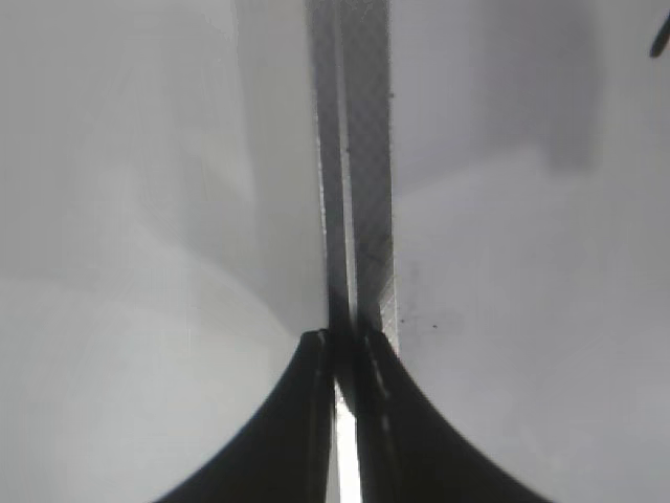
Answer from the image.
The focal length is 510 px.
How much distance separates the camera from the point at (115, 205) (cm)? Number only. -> 12.2
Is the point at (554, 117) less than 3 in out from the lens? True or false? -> False
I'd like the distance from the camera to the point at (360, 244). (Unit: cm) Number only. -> 11.5
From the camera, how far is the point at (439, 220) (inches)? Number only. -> 4.9
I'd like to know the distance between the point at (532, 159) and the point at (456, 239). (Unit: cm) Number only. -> 2.5
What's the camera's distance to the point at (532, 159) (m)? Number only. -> 0.120
